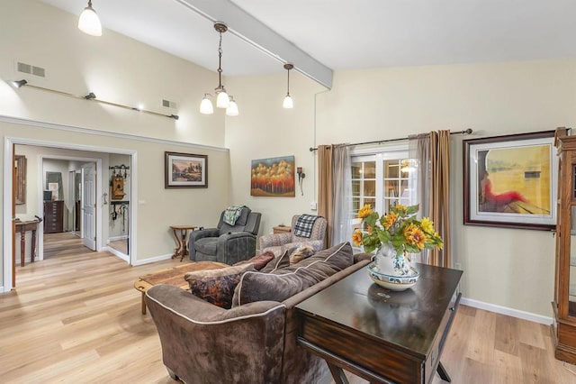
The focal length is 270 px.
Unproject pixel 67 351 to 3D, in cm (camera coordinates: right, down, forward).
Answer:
(-195, 140, 241)

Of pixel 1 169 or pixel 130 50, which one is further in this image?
pixel 130 50

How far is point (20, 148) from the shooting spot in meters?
5.81

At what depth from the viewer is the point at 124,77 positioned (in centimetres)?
481

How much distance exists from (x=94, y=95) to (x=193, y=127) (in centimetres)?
178

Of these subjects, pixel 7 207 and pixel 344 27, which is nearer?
pixel 344 27

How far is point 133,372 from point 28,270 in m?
3.96

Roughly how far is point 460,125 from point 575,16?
1422mm

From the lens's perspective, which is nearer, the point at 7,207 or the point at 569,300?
the point at 569,300

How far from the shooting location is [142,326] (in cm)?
284

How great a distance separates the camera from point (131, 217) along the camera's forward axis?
496 cm

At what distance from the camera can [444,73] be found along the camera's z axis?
3525 mm

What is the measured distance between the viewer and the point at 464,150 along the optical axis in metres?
3.35

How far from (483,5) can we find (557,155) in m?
1.71

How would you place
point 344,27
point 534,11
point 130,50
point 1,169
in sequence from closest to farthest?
point 534,11
point 344,27
point 1,169
point 130,50

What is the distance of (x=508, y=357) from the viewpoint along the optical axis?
92.7 inches

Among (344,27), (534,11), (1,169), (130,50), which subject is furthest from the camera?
(130,50)

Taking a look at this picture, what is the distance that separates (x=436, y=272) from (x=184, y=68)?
5.77m

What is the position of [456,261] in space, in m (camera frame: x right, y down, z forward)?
(2.13, 0.88, 3.45)

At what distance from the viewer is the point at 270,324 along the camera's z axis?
4.56ft

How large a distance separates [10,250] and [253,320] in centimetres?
431

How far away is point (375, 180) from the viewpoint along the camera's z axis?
165 inches

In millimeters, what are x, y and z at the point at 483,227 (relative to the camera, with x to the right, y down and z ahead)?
(2363, 429, 3295)
